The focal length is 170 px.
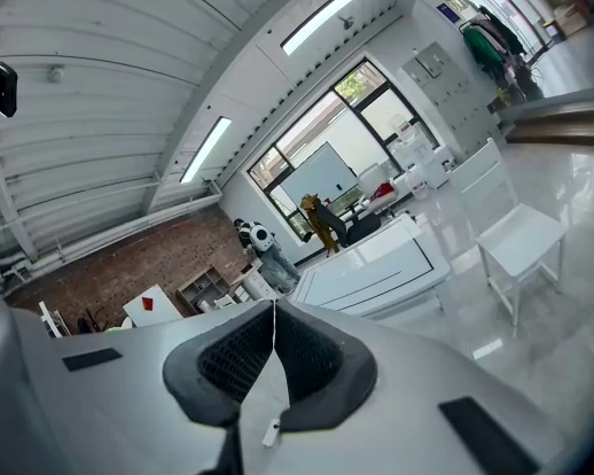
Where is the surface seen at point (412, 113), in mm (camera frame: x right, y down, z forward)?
(2173, -2151, 2428)

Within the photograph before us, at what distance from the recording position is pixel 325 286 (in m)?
0.943

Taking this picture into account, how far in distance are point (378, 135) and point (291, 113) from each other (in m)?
1.676

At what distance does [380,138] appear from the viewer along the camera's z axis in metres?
2.779

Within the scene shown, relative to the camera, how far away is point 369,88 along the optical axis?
2468 millimetres

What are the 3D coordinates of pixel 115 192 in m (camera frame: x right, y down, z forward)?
(-2.127, -0.478, 1.350)

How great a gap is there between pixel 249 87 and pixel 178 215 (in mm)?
2609

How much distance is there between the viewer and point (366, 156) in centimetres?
300.0

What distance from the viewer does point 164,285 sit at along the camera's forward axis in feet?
7.397

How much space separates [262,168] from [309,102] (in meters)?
1.718

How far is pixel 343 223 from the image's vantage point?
7.975 ft

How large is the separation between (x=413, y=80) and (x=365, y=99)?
997 millimetres

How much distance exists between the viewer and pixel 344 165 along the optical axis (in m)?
2.650

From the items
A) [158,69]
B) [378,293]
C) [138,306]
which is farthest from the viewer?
[138,306]

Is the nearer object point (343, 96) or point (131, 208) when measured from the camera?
point (131, 208)

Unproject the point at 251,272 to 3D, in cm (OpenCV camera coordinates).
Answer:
(-84.2, 67.5, 320.1)

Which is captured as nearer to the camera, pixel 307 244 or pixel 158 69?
pixel 158 69

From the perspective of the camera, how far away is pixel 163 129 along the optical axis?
1.368 m

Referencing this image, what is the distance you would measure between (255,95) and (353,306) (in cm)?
278.9

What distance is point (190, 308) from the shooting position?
7.730 ft

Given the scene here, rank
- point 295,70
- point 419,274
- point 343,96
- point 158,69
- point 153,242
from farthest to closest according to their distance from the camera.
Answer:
point 343,96, point 153,242, point 295,70, point 158,69, point 419,274

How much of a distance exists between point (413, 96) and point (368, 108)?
2.708 ft

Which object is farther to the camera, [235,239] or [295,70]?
[235,239]
